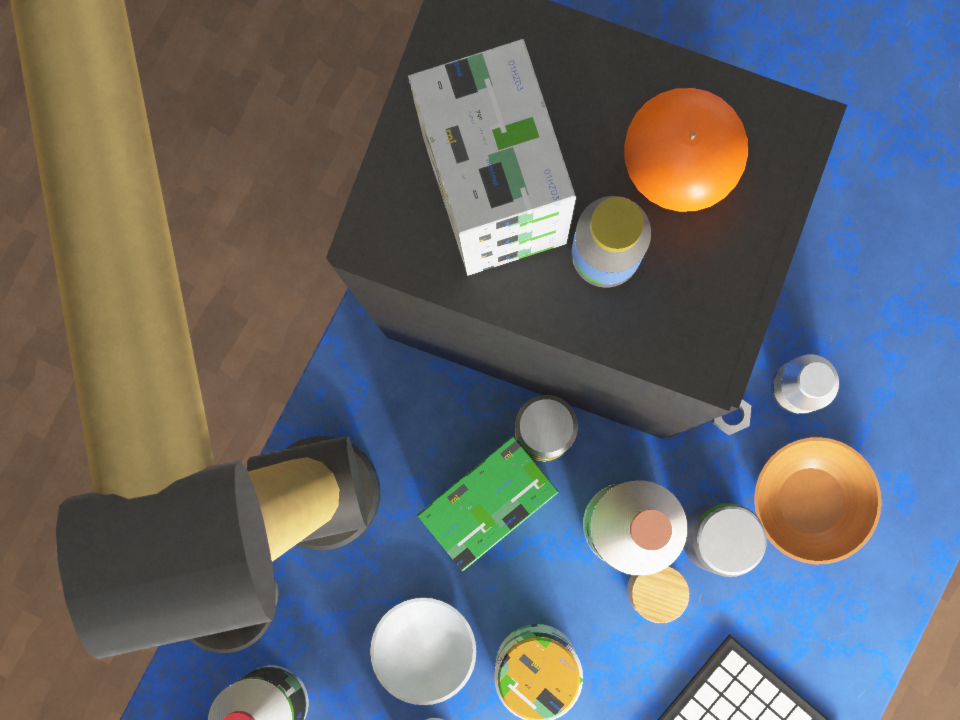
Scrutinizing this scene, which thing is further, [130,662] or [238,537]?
[130,662]

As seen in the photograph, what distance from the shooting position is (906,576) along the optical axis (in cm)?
150.9

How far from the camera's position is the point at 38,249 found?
2376 mm

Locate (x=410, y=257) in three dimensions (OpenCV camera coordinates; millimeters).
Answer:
(-45, -66, 1066)

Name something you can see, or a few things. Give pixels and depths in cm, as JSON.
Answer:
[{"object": "bowl", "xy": [818, 500], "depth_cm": 151.2}, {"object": "box", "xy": [487, 503], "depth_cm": 135.5}]

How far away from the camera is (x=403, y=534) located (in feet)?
4.991

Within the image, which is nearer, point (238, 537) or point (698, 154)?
point (238, 537)

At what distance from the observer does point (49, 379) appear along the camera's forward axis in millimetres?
2360

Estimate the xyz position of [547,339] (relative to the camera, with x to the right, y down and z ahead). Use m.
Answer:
(0.043, -0.013, 1.060)

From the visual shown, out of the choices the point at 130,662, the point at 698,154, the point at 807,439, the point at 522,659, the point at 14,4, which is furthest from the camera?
the point at 130,662

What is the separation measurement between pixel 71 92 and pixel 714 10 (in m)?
0.850

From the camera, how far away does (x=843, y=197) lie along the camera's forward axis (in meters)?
1.540

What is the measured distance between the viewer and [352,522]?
1376mm

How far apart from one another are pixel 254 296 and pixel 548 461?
0.942m

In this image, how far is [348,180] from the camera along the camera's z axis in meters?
2.375

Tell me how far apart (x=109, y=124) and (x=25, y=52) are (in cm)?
6.9

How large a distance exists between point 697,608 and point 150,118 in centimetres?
124.7

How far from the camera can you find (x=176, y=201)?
2.378 m
